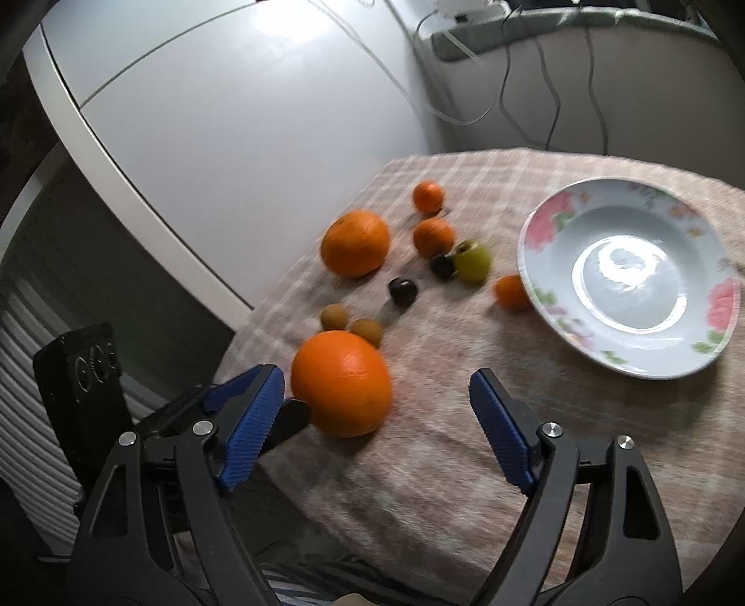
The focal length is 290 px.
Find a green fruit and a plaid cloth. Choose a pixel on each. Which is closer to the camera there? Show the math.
Green fruit: pixel (471, 257), depth ≈ 21.1 cm
Plaid cloth: pixel (417, 497), depth ≈ 13.5 cm
Compare the depths: 13.5 < 21.1
Closer: plaid cloth
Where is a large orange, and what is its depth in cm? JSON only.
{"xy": [342, 377], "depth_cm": 15.7}
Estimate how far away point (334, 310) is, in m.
0.255
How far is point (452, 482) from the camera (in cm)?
13.2
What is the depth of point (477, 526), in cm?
10.7
